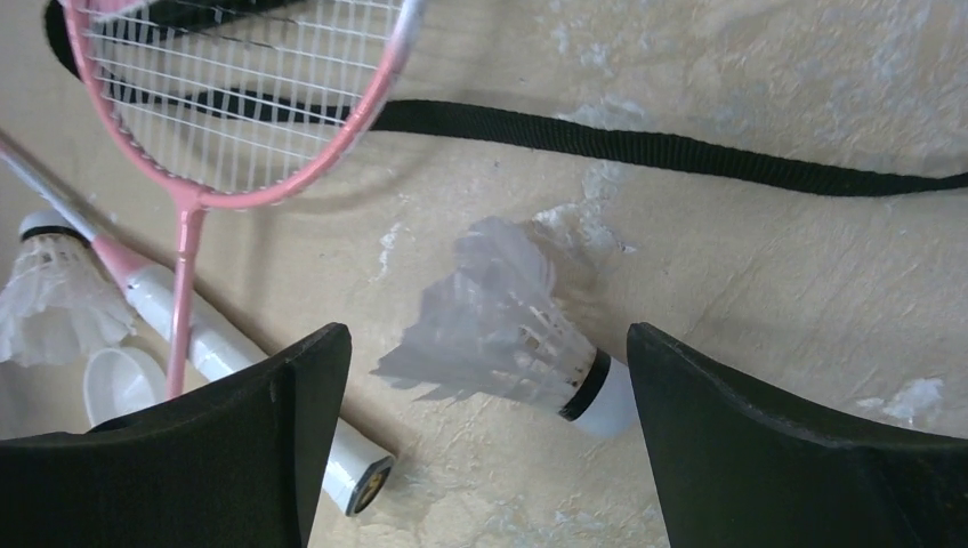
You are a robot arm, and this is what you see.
(1) Would you say the black strap at [438, 119] is left or right of the gripper?
Options: left | right
Solution: left
(2) How far forward until the jaws are level with the black strap at [438, 119]?
Options: 8.0 cm | 12.2 cm
Solution: 8.0 cm
(3) From the tips of the fingers, how far forward along the approach axis is the white round lid at [122, 373]?
Options: 2.8 cm | 5.6 cm
Solution: 5.6 cm
(4) Depth of the shuttlecock at [48, 333] from the viewer?
Options: 14.8 cm | 27.4 cm | 93.1 cm | 50.5 cm
Solution: 27.4 cm
